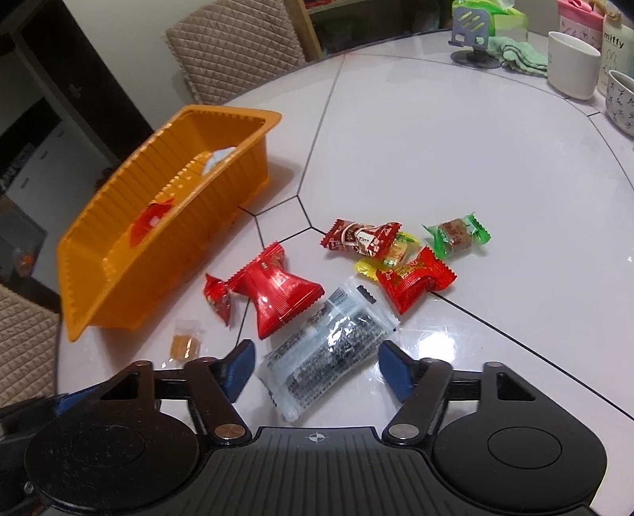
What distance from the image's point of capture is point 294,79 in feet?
1.421

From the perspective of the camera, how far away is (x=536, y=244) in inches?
7.10

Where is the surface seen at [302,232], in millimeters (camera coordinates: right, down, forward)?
(-12, -36, 251)

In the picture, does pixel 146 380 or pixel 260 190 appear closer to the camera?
pixel 146 380

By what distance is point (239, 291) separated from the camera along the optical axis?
8.78 inches

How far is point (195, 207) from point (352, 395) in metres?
0.191

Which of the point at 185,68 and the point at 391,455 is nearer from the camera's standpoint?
the point at 391,455

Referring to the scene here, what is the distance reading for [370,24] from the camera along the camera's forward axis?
97.3 cm

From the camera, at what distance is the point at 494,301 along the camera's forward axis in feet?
0.569

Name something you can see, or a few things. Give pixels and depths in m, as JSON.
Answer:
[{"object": "large red pouch", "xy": [277, 289], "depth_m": 0.192}, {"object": "green-wrapped sweet", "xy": [457, 235], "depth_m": 0.187}, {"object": "red-brown sweet", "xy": [360, 237], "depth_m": 0.202}, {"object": "red ridged packet", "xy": [414, 280], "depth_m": 0.176}, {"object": "yellow sweet", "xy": [396, 254], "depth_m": 0.197}, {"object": "small red sweet", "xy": [218, 296], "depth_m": 0.216}]

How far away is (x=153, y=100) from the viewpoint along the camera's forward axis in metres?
1.029

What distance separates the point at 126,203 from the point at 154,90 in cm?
108.4

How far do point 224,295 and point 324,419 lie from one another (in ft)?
0.379

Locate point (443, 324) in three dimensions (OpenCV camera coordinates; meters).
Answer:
(0.082, 0.032, 0.179)

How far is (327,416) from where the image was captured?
0.172m

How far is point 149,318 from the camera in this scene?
0.848 feet

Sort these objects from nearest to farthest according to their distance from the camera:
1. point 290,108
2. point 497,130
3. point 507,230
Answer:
point 507,230, point 497,130, point 290,108

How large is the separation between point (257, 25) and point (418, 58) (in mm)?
735
